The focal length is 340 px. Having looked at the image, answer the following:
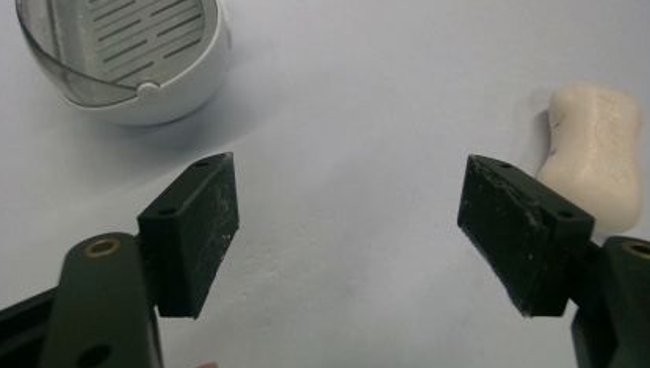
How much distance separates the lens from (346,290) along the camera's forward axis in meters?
0.165

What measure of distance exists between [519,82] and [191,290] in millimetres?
250

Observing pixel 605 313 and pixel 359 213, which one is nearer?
pixel 605 313

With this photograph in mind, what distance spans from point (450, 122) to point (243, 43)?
14.6 cm

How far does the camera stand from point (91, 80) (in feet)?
0.482

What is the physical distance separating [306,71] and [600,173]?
17.5 cm

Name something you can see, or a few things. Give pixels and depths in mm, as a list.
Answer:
- soap dish (126, 55): 180 mm

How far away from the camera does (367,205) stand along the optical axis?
0.607 ft

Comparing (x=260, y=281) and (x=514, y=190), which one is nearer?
(x=514, y=190)

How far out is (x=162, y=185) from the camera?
179 mm

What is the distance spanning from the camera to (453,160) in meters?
0.203

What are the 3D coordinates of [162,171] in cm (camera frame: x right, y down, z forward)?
(-8.7, -0.7, 18.2)

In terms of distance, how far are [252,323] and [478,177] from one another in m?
0.116

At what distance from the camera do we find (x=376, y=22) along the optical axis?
24.8 centimetres

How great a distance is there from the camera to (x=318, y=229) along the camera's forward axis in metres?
0.177

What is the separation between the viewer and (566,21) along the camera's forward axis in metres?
0.268

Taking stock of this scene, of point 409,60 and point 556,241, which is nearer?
point 556,241

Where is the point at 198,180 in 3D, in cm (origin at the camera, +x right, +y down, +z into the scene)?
(-3.2, -0.1, 8.7)
